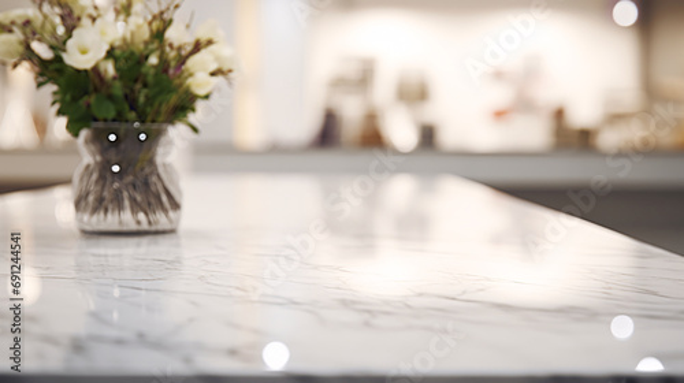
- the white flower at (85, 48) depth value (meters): 1.50
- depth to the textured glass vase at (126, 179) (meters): 1.63
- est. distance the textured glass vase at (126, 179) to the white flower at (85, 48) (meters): 0.21
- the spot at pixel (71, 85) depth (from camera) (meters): 1.58
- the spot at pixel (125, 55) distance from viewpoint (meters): 1.57
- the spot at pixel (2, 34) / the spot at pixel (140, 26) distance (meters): 0.18
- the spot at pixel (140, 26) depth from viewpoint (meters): 1.58
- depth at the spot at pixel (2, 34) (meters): 1.56
